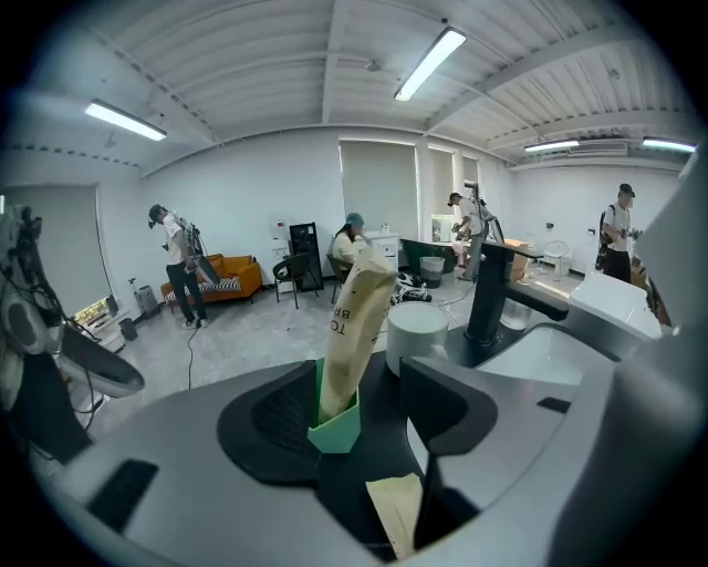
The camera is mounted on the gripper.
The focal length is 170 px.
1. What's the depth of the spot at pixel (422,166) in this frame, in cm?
About 277.1 cm.
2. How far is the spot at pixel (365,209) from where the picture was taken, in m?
Roughly 2.865 m.
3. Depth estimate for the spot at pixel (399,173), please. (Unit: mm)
It's about 2798 mm away.
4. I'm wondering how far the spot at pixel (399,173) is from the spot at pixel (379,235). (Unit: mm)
1401 mm
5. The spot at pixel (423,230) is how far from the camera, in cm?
Its depth is about 318.2 cm.
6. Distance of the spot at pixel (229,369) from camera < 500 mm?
no
